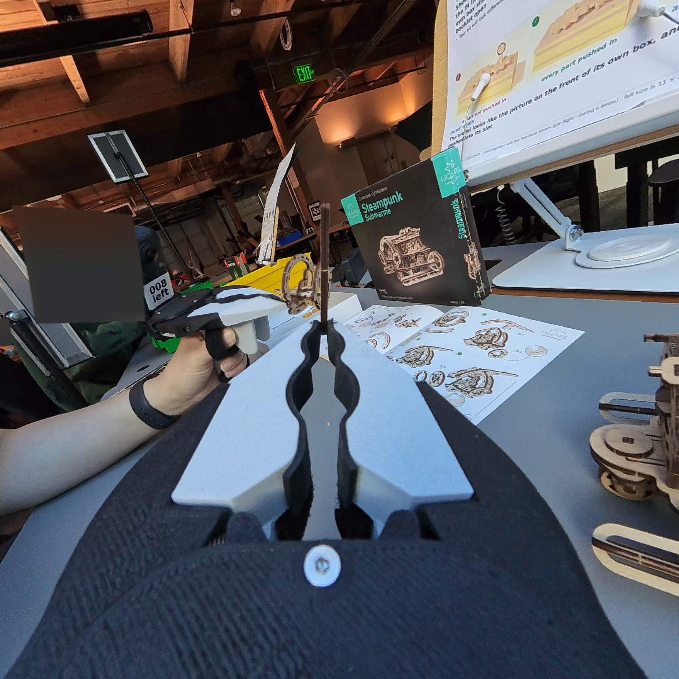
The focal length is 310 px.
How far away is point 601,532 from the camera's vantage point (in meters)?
0.121

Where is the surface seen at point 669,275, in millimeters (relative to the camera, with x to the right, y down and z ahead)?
(288, -55, 286)

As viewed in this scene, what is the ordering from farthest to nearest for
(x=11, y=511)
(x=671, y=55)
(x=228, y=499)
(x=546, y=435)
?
1. (x=11, y=511)
2. (x=671, y=55)
3. (x=546, y=435)
4. (x=228, y=499)

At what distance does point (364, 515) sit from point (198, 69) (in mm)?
6080

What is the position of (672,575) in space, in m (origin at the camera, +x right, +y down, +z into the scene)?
(0.110, 0.078, 0.105)

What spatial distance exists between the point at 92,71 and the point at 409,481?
5930 mm

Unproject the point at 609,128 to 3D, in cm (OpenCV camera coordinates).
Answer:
(19.4, -15.1, 23.8)

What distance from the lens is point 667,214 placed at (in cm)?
94.5

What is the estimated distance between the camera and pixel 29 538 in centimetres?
29.0

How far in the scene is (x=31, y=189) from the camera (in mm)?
3901

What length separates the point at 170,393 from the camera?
1.125 ft

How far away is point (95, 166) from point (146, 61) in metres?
1.505

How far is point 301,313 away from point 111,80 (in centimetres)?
550.2

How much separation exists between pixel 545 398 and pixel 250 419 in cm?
21.5

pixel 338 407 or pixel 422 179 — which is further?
pixel 422 179

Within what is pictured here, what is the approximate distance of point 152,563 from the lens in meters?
0.051

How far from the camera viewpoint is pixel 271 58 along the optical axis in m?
4.792

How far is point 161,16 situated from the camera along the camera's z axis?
3537mm

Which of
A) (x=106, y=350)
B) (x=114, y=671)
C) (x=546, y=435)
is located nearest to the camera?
(x=114, y=671)

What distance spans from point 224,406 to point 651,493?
0.183 metres

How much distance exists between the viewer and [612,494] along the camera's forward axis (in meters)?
0.150

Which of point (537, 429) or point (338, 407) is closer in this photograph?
point (537, 429)

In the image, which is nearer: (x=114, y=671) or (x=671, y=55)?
(x=114, y=671)
